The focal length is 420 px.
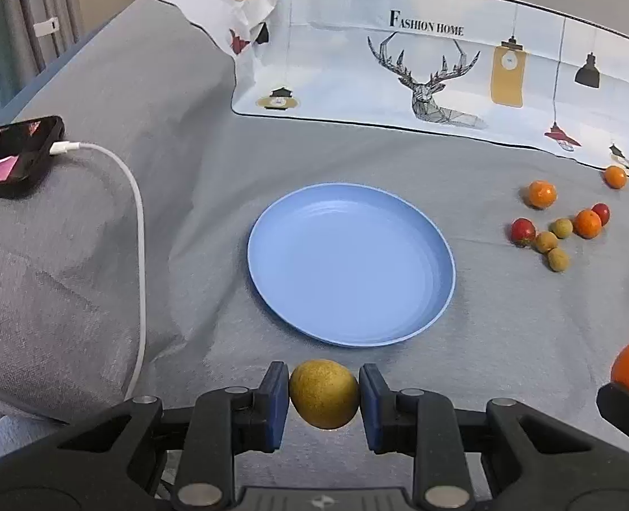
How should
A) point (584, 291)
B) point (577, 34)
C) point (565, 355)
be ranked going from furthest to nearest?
point (577, 34), point (584, 291), point (565, 355)

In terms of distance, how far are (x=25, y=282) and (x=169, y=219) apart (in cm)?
18.5

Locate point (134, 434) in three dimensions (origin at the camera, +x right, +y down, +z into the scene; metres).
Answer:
(-0.037, 0.037, 0.075)

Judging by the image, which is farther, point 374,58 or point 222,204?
point 374,58

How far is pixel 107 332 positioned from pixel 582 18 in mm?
817

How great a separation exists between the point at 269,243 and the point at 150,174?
13.1cm

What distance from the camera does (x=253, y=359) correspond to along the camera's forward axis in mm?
322

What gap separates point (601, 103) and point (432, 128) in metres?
0.375

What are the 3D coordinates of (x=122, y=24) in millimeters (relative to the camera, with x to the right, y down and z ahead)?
(-212, -255, 376)

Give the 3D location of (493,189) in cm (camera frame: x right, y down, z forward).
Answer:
(23.3, -8.8, 50.9)

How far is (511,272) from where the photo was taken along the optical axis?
0.420 meters

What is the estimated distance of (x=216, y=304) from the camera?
358 millimetres

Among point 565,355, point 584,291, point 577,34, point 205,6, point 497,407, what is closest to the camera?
point 497,407

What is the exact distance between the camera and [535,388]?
0.329m

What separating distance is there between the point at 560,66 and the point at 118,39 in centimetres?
68.8

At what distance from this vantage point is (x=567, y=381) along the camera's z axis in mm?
333

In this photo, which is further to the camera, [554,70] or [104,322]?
[554,70]

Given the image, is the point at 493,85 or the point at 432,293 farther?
the point at 493,85

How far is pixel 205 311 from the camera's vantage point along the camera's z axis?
35.3 cm

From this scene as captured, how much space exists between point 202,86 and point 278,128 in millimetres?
145

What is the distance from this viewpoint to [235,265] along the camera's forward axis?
388 millimetres

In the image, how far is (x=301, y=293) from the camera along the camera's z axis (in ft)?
1.232

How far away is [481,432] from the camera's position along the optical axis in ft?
0.287
